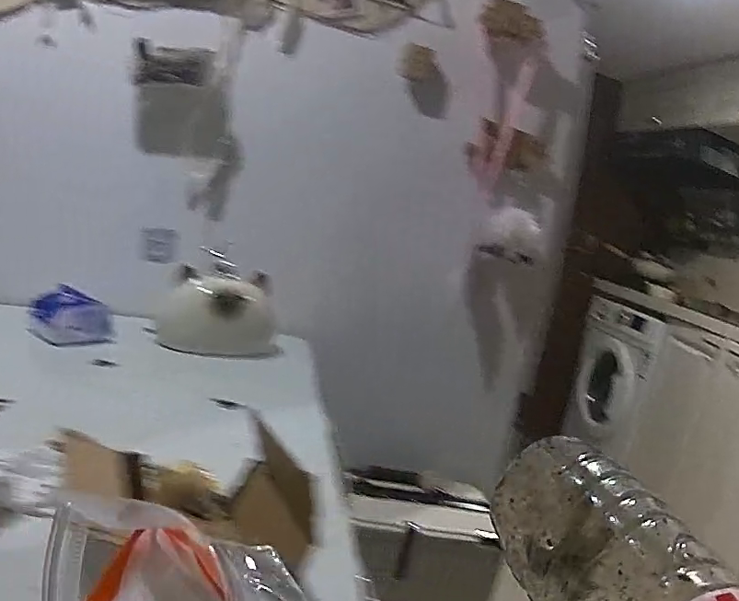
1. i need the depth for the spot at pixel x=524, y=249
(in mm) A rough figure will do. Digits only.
1141
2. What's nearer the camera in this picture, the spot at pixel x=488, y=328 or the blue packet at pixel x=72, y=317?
blue packet at pixel x=72, y=317
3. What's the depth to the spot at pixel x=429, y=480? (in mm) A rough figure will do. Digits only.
1163
